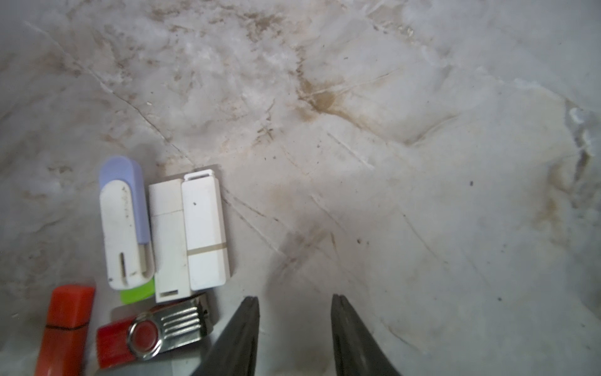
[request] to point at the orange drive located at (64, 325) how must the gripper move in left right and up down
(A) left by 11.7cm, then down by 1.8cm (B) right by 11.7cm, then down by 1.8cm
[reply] (A) left by 11.7cm, then down by 1.8cm
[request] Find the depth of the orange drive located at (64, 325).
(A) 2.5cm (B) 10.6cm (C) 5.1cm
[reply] (B) 10.6cm
